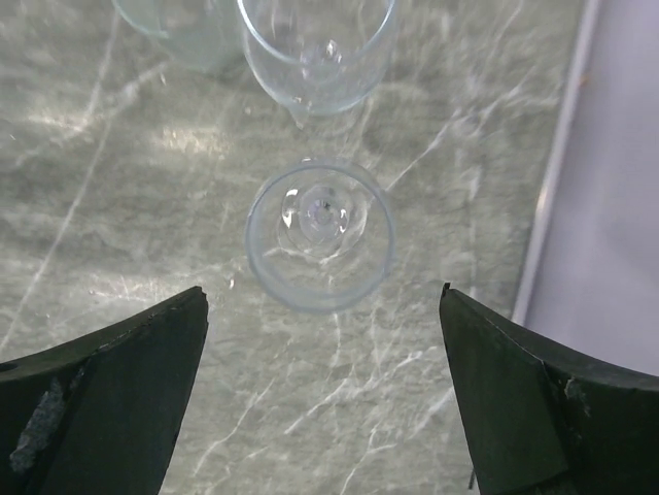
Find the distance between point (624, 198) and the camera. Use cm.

30.3

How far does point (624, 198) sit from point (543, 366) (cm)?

29.4

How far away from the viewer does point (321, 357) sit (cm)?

38.2

